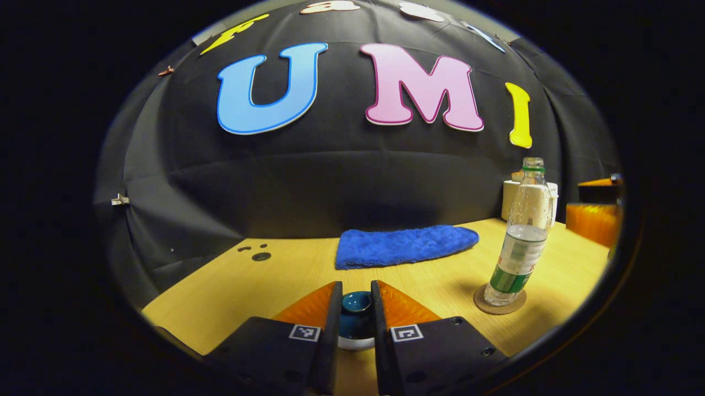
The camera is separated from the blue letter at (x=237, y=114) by 0.32 metres.
